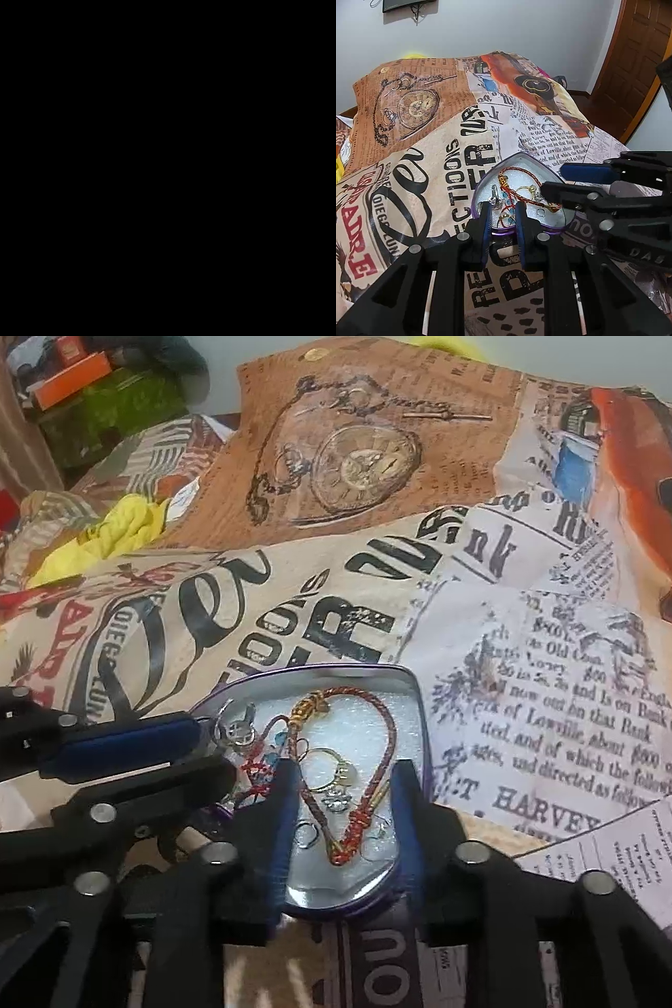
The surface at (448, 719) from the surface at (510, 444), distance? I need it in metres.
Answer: About 0.335 m, straight-line.
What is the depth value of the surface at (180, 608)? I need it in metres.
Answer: It's about 0.258 m away.
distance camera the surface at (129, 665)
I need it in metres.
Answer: Maybe 0.241 m.
